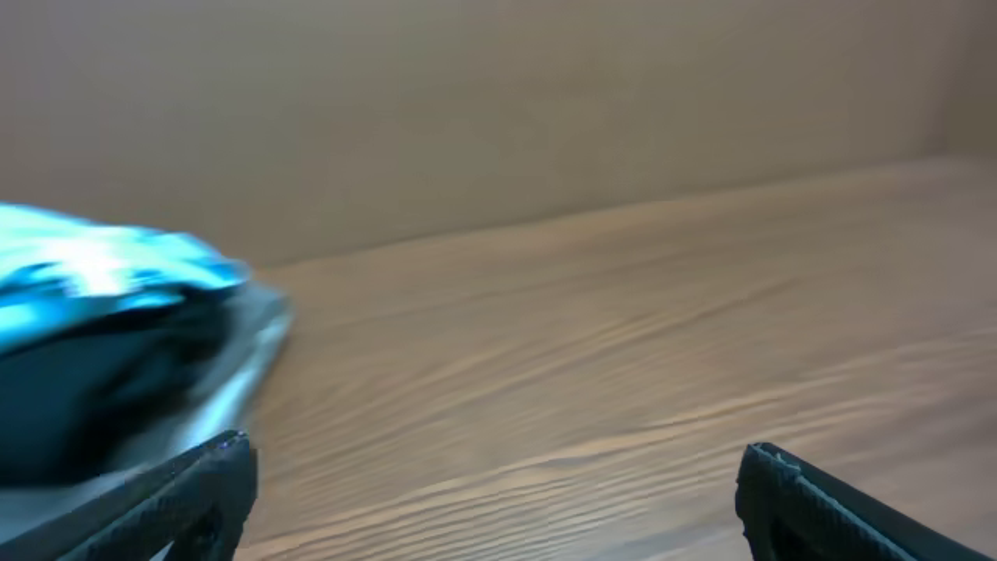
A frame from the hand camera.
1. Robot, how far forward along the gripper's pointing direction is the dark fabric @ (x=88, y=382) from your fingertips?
The dark fabric @ (x=88, y=382): 4.8 in.
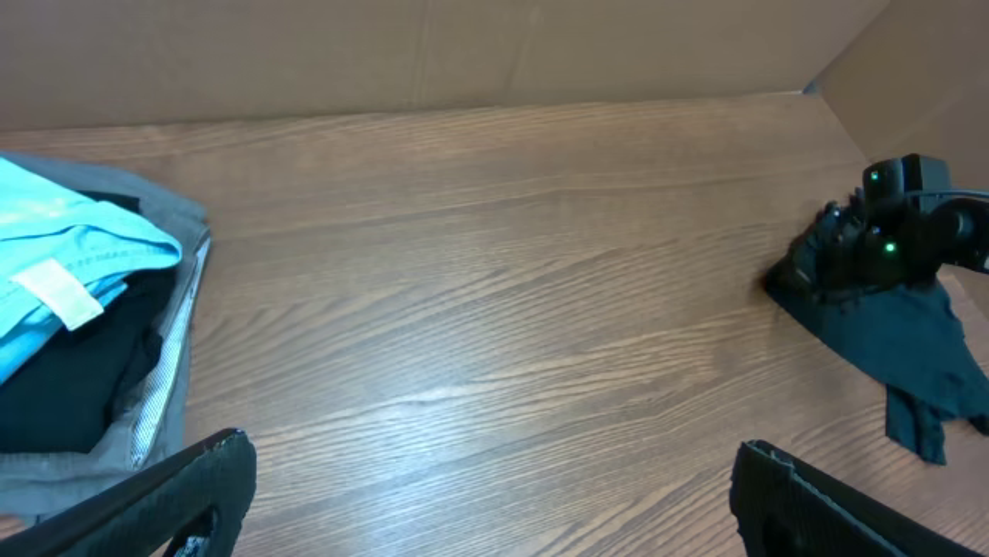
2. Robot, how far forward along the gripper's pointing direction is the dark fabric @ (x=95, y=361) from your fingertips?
The dark fabric @ (x=95, y=361): 8.7 in.
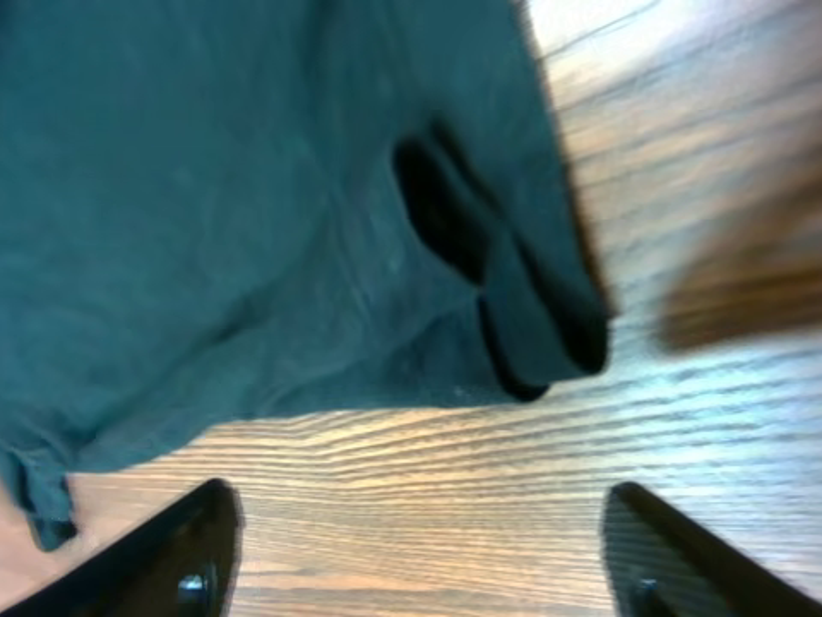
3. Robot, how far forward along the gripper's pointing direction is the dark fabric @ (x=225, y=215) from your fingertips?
The dark fabric @ (x=225, y=215): 2.5 in.
